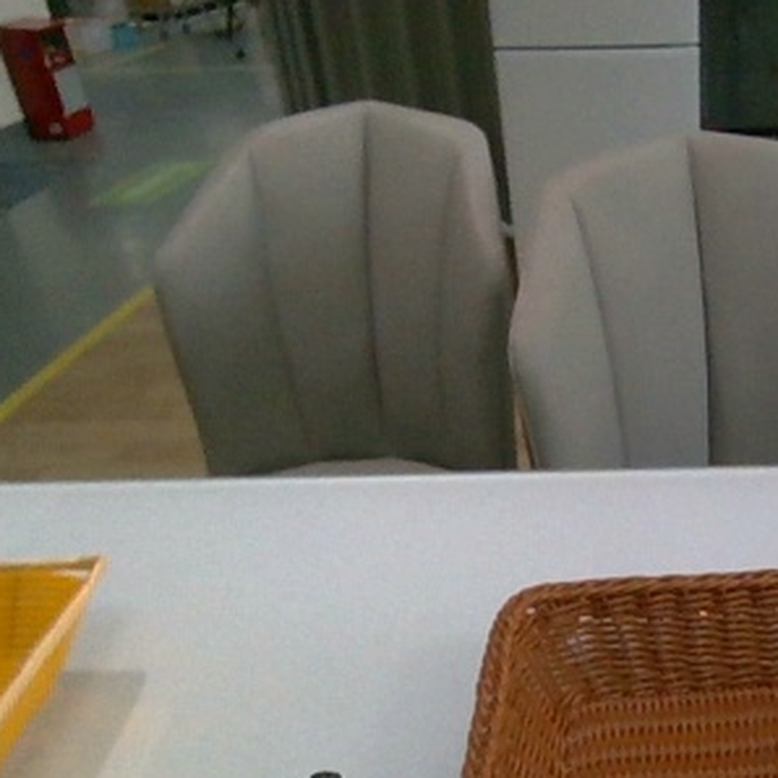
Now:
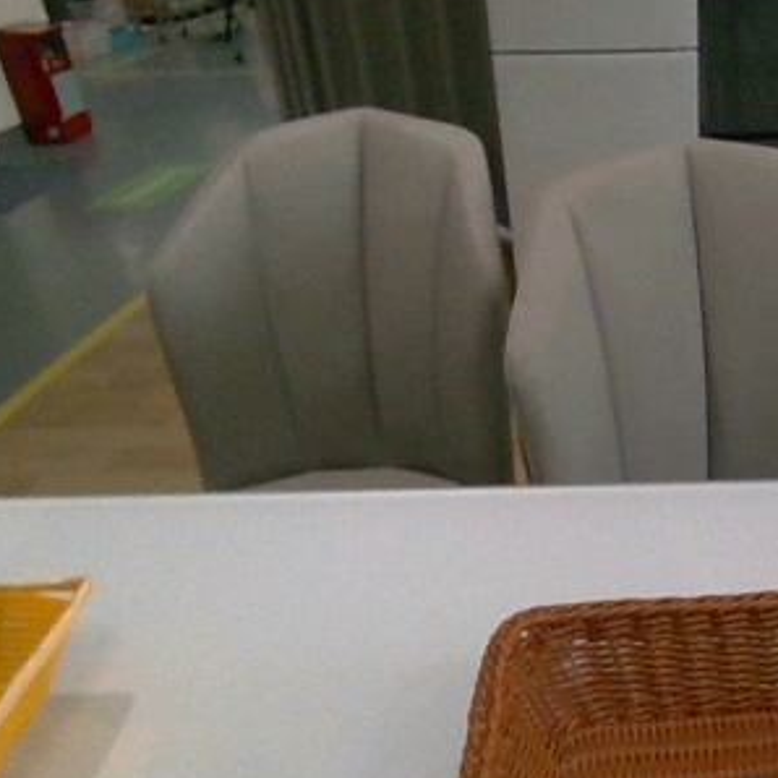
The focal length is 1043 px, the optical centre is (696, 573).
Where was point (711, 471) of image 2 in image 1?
[713, 457]
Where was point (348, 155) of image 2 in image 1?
[352, 148]
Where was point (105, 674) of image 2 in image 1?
[119, 653]
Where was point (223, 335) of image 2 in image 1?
[229, 326]
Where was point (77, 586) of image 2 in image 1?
[91, 565]
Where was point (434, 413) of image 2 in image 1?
[438, 404]
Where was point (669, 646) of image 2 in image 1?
[672, 622]
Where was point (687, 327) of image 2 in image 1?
[689, 317]
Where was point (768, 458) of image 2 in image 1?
[769, 447]
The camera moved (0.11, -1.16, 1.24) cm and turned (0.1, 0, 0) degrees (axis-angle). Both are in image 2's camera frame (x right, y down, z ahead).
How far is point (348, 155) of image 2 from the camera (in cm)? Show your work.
Match in image 1: (352, 148)
Lens distortion: small
With the camera's turn undone = (352, 148) rotated by (-0.1, 0, 0) degrees = (352, 150)
Parallax in y = 150 - 155 = -5 px, too small to triangulate
Estimated depth ≈ 131.7 cm
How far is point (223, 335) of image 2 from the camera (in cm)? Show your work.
Match in image 1: (229, 326)
Lens distortion: small
With the camera's turn undone = (229, 326) rotated by (-0.1, 0, 0) degrees = (229, 328)
Parallax in y = 328 - 335 = -7 px, too small to triangulate
Estimated depth ≈ 135.1 cm
